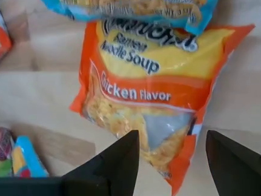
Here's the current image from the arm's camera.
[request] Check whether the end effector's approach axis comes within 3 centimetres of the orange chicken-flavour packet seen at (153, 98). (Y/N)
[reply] Y
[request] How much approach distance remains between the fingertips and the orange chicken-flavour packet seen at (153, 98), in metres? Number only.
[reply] 0.030
